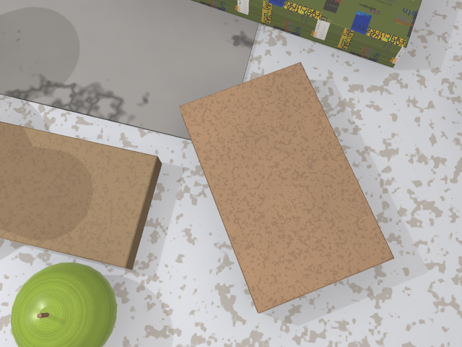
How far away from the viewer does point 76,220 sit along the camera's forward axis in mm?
303

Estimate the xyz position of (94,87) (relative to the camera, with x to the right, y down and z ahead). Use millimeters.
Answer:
(-106, -67, 349)

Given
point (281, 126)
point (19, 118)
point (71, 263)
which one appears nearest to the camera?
point (71, 263)

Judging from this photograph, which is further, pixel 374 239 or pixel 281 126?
pixel 281 126

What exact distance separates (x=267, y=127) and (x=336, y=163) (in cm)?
5.3

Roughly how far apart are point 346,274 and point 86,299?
159 mm

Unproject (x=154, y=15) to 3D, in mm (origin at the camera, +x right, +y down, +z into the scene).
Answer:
(-62, -128, 364)

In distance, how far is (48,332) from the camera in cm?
25.1

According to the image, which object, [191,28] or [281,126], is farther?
[191,28]

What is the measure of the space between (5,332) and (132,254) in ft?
0.333

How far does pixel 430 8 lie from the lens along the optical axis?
36.5 cm

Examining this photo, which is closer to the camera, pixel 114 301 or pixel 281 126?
pixel 114 301

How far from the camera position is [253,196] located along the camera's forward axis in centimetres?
29.7

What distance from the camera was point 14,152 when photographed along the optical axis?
316 mm

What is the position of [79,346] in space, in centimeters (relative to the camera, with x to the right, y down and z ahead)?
(-8.7, 9.9, 25.7)

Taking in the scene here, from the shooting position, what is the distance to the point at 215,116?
0.312 metres

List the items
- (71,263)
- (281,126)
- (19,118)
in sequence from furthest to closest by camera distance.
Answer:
(19,118), (281,126), (71,263)

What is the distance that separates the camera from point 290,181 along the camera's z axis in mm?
299

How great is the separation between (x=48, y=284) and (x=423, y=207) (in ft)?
0.838

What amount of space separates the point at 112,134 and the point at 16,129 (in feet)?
0.218

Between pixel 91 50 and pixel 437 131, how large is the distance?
0.275 meters

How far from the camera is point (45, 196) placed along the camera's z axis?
0.308 m

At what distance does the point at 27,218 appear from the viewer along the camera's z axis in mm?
304
